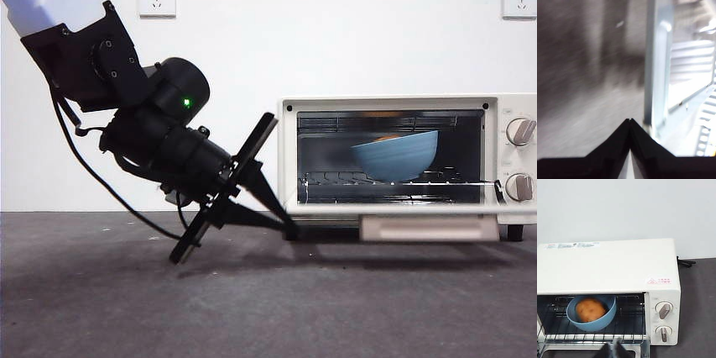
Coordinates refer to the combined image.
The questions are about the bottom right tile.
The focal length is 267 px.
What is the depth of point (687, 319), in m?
0.735
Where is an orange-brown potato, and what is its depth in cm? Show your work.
Location: (591, 309)
Endpoints: (577, 315), (601, 303)
Apparent span = √((601 − 577)² + (315 − 303)²) = 27 px
Physical span ≈ 6.3 cm
Depth = focal length × physical span / apparent span = 267 × 6.3 / 27 = 62.3 cm
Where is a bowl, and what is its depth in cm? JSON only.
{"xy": [592, 328], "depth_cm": 62.4}
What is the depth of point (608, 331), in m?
0.681
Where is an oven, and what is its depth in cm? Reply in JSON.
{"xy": [603, 262], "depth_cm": 62.2}
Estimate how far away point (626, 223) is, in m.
0.877
